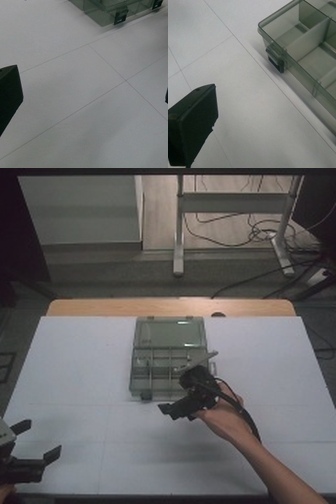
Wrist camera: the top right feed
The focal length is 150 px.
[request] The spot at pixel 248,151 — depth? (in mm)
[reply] 162 millimetres
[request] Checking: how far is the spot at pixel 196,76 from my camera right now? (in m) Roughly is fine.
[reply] 0.22 metres
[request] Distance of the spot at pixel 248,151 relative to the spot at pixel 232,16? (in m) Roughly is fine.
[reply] 0.20 metres
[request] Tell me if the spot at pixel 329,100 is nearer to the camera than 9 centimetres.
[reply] no
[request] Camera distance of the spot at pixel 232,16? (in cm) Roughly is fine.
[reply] 25 centimetres
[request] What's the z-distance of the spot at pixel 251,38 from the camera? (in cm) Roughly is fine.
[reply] 22 centimetres
